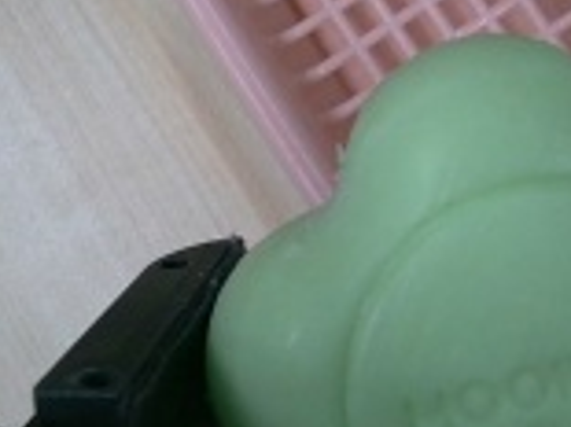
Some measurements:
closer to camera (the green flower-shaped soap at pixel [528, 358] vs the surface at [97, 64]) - The green flower-shaped soap at pixel [528, 358]
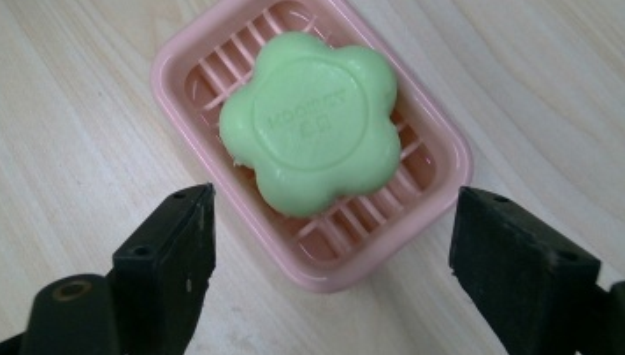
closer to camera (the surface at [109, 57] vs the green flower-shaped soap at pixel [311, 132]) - The green flower-shaped soap at pixel [311, 132]
